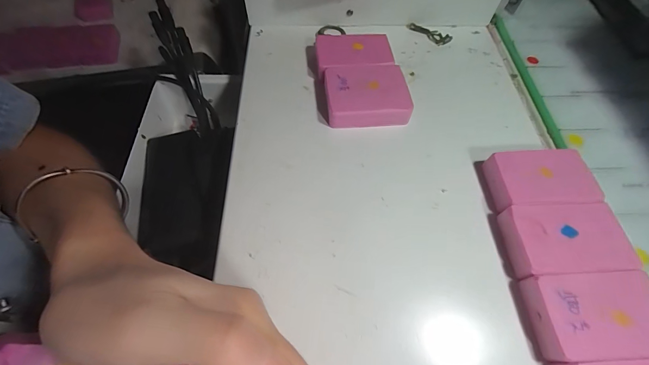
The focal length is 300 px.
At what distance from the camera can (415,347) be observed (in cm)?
64.4

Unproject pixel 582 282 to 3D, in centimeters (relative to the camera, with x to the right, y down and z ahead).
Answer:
(15.1, 5.8, 17.8)

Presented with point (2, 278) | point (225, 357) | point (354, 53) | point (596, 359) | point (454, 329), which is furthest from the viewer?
point (454, 329)

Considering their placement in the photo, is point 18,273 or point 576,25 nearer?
point 18,273

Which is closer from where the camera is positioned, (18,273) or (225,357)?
(225,357)

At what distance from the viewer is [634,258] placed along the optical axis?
187mm

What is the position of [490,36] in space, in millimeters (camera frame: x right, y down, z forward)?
(174, -153, 318)

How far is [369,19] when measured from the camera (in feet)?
1.036

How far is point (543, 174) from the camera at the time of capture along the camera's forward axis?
0.710ft

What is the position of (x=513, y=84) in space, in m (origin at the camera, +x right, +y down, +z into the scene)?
(0.185, -0.096, 0.297)

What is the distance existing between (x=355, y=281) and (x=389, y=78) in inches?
21.28

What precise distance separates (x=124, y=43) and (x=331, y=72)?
0.385 metres

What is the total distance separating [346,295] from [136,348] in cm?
65.2

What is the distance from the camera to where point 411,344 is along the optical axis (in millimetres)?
649

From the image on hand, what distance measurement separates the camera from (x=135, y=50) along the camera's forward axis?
1.500ft

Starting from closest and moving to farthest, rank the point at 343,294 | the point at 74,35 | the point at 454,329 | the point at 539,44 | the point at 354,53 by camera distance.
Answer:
the point at 354,53 < the point at 539,44 < the point at 74,35 < the point at 454,329 < the point at 343,294

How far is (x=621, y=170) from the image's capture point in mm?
234

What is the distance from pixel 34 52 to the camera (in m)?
0.428

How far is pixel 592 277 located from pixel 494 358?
519 mm

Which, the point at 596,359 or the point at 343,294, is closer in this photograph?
the point at 596,359

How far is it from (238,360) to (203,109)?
28.5 cm

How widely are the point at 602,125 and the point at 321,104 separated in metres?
0.238

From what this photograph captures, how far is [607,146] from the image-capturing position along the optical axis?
246 mm
